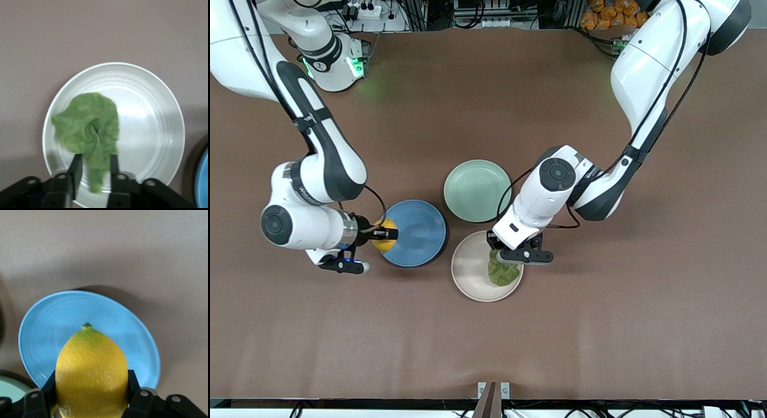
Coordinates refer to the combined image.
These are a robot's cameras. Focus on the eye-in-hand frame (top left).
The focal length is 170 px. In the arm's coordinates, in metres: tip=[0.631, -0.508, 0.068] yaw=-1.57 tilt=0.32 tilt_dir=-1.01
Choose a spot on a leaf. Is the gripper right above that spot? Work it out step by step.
Leaf: at (90, 132)
Where the gripper would land: (89, 160)
Error right in the picture ≈ 0.001 m
Error up in the picture ≈ 0.034 m
Picture right, in the arm's axes = (cos(yaw), sin(yaw)) = (cos(-1.57), sin(-1.57)) = (0.001, -1.000)
Picture up, in the arm's axes = (-sin(yaw), cos(yaw)) = (1.000, 0.001)
Move = error right · picture right + error up · picture up = 0.001 · (0.001, -1.000) + 0.034 · (1.000, 0.001) = (0.034, -0.001) m
New position = tip + move = (0.631, -0.508) + (0.034, -0.001) = (0.665, -0.509) m
Length of the move = √(0.034² + (-0.001)²) = 0.034 m
Lined up (within 0.02 m)? 0.034 ≥ 0.02, so no
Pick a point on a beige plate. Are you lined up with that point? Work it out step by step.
Beige plate: at (157, 126)
Where the gripper would land: (89, 160)
Error right in the picture ≈ 0.109 m
Error up in the picture ≈ 0.037 m
Picture right, in the arm's axes = (cos(yaw), sin(yaw)) = (cos(-1.57), sin(-1.57)) = (0.001, -1.000)
Picture up, in the arm's axes = (-sin(yaw), cos(yaw)) = (1.000, 0.001)
Move = error right · picture right + error up · picture up = 0.109 · (0.001, -1.000) + 0.037 · (1.000, 0.001) = (0.037, -0.109) m
New position = tip + move = (0.631, -0.508) + (0.037, -0.109) = (0.668, -0.617) m
Length of the move = √(0.037² + (-0.109)²) = 0.115 m
Lined up (within 0.02 m)? 0.115 ≥ 0.02, so no
